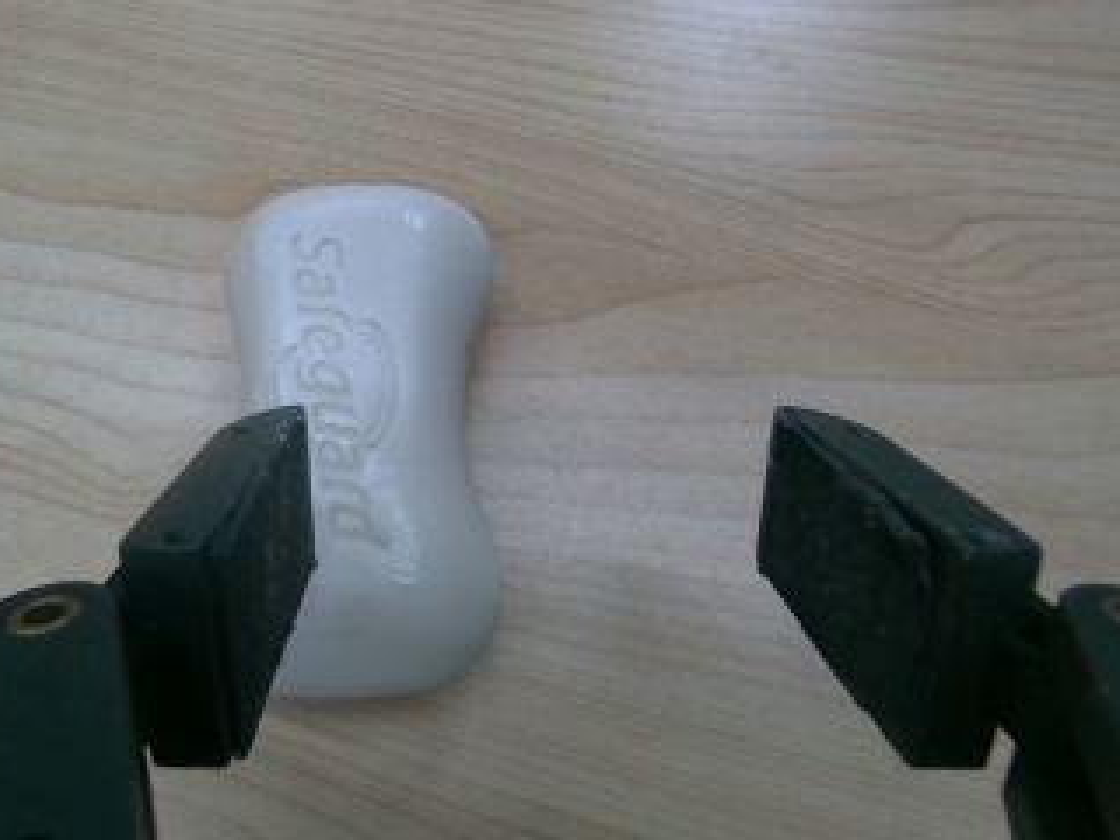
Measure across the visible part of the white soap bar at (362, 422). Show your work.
Real size ≈ 8.9 cm
Opposite edges: (355, 186), (372, 693)
Apparent size = √((372 - 355)² + (693 - 186)²) = 507 px
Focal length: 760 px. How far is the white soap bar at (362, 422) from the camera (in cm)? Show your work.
Depth = focal length × real size / apparent size = 760 × 8.9 / 507 = 13.3 cm
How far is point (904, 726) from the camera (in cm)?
7.0
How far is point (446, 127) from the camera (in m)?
0.179
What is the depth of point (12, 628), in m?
0.063
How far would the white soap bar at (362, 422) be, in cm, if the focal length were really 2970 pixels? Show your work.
Depth = focal length × real size / apparent size = 2970 × 8.9 / 507 = 52.1 cm
